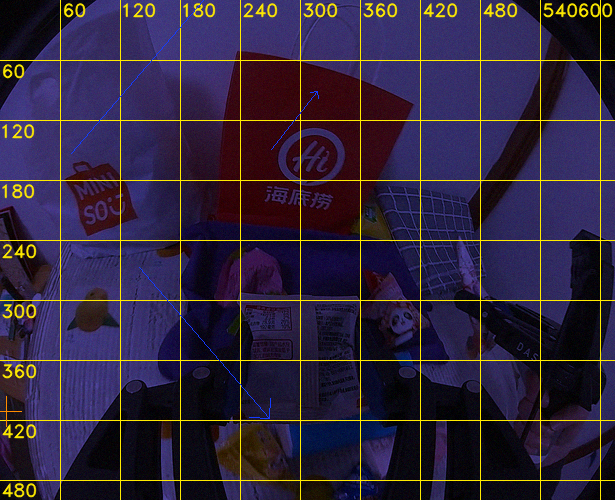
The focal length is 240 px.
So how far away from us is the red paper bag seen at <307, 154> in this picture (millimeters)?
Around 269 millimetres
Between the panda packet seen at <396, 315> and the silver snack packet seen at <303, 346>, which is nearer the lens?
The silver snack packet
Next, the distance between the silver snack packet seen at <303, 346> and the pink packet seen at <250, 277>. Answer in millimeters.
Around 160 millimetres
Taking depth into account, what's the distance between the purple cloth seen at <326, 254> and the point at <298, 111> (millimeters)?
Around 226 millimetres
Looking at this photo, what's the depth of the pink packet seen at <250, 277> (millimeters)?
Around 246 millimetres
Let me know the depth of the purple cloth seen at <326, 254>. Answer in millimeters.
Around 383 millimetres
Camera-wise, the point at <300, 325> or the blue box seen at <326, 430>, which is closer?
The point at <300, 325>
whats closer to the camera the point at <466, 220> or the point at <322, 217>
The point at <322, 217>
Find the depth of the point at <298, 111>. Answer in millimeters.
Around 222 millimetres
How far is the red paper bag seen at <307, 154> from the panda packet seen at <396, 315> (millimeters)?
Around 236 millimetres
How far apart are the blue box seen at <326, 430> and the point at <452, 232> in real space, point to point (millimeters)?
Around 534 millimetres
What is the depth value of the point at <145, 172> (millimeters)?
Around 196 millimetres
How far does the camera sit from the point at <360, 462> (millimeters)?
Around 191 millimetres
